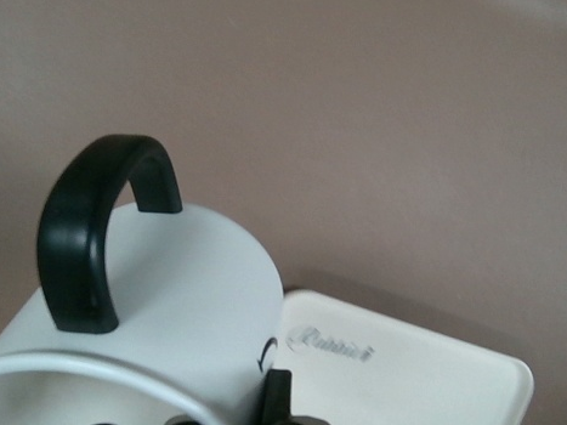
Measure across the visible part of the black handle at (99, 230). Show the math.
Physical size ≈ 5.4 cm
Edge pixels: (52, 315), (150, 139)
Size in the image = sqrt((150 - 52)^2 + (315 - 139)^2) = 201 px
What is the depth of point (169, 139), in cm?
40.1
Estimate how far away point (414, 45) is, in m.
0.433
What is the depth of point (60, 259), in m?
0.109
